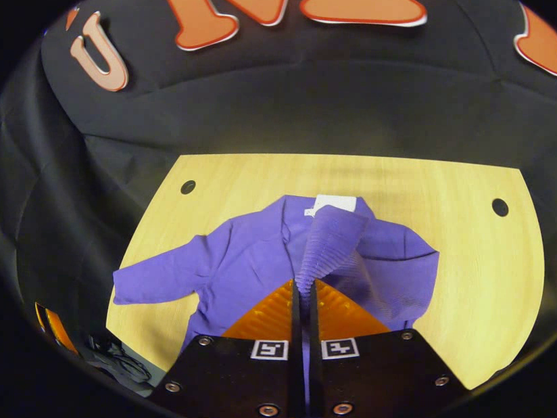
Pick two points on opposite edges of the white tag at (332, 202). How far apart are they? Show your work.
Actual size ≈ 9.5 cm
Edge pixels: (313, 205), (356, 200)
Size in pixels = √((356 - 313)² + (205 - 200)²) = 43 px
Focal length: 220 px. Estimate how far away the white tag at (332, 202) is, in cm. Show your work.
Distance = focal length · actual size / size in pixels = 220 · 9.5 / 43 = 48.6 cm
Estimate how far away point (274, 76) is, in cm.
32.7
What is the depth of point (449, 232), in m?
0.37
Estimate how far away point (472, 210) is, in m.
0.38
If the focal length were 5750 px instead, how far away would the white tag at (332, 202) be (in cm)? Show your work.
Distance = focal length · actual size / size in pixels = 5750 · 9.5 / 43 = 1270.3 cm
